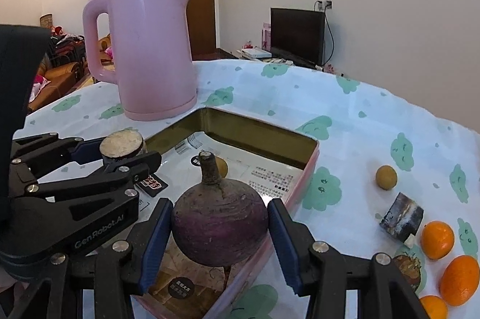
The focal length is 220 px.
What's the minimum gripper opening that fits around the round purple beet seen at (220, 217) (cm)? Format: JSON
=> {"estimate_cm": 4.6}
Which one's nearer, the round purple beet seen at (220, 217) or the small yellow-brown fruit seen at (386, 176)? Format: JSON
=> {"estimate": "round purple beet"}
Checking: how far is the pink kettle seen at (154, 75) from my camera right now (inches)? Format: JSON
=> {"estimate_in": 12.4}
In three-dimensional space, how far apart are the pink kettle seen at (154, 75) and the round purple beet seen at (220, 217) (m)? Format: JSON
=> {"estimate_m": 0.276}
